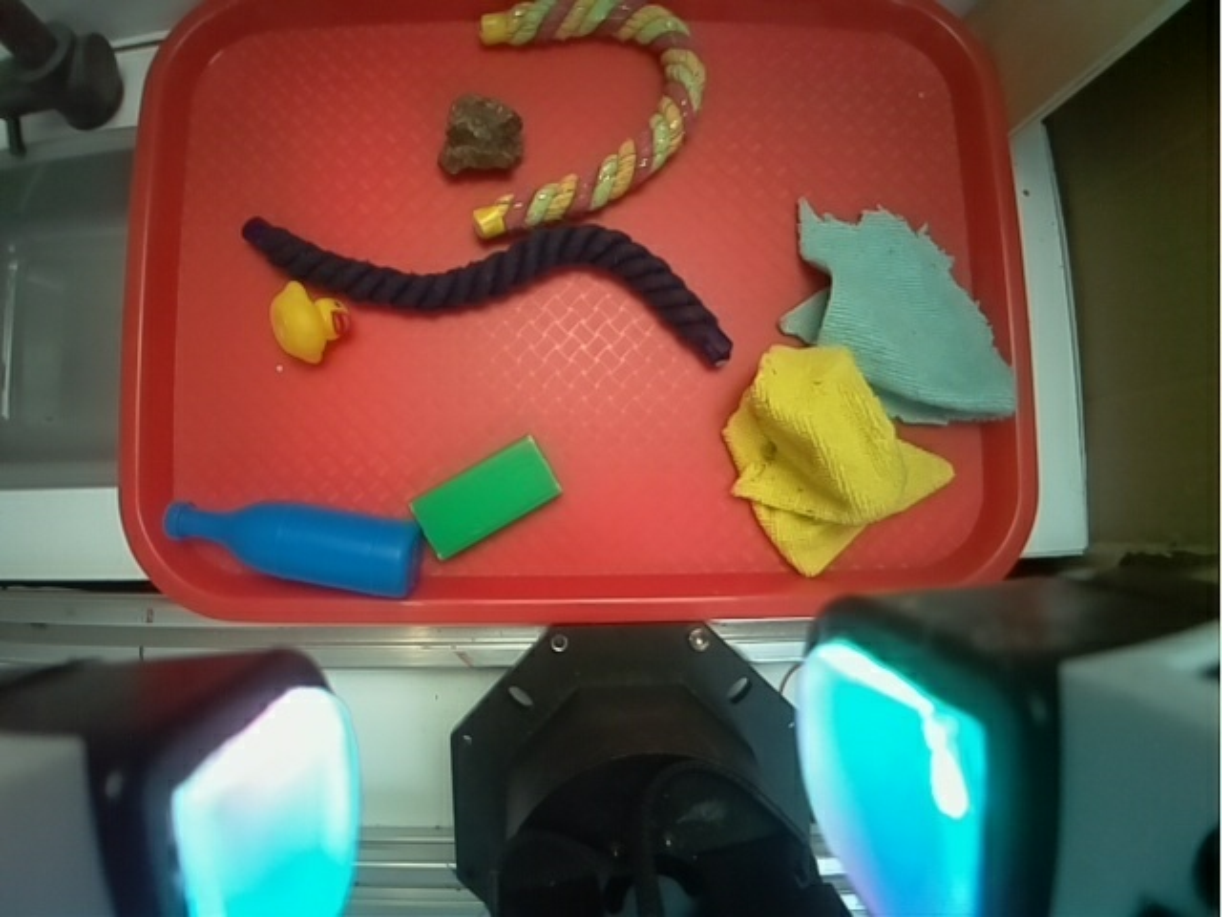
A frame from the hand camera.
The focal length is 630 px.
In reality, the rock is 36 millimeters wide.
The maximum extent of the green block is roughly 62 millimeters.
The green block measures 28 millimeters across.
The real-world width of the yellow round toy is close to 30 millimeters.
The photo places the blue bottle at a depth of 252 millimeters.
The actual distance between the blue bottle at pixel (x=306, y=547) and the red tray at pixel (x=191, y=289) is close to 136 millimeters.
